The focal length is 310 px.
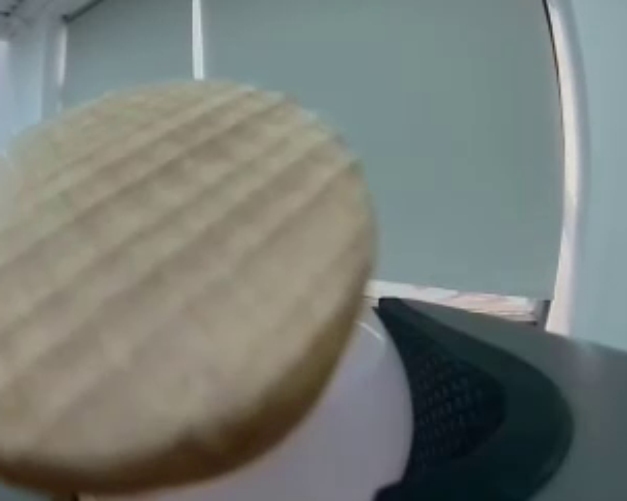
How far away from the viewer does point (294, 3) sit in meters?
1.183

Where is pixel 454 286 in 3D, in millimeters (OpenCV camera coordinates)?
(583, 167, 1341)

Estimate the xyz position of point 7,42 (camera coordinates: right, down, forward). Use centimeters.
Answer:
(-352.3, -218.1, 192.8)

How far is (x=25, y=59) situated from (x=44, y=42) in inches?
17.54

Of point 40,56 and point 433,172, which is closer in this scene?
point 433,172

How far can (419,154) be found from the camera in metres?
1.235

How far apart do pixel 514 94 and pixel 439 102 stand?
0.293m

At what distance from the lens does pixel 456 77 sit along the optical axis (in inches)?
42.83

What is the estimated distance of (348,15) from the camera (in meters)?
1.133

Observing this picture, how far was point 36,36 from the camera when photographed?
1.685 metres

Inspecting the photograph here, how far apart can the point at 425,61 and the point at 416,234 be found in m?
0.712

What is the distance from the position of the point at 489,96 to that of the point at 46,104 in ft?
10.700

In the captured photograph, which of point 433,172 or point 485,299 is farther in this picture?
point 485,299

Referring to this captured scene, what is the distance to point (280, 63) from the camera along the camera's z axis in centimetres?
130.9

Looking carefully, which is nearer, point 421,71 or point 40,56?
point 421,71

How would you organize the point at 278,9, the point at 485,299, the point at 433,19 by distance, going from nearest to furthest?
the point at 433,19 < the point at 278,9 < the point at 485,299

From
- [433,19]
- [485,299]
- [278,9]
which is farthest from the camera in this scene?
[485,299]

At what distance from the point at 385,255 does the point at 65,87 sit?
2980mm

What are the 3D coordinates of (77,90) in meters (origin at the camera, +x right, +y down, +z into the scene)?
(-2.016, -1.279, 1.920)

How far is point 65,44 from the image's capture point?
185.2cm

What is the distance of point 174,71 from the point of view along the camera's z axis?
1545 millimetres

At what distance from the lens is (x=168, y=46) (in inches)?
59.30

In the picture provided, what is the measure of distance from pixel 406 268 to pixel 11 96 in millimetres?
3992
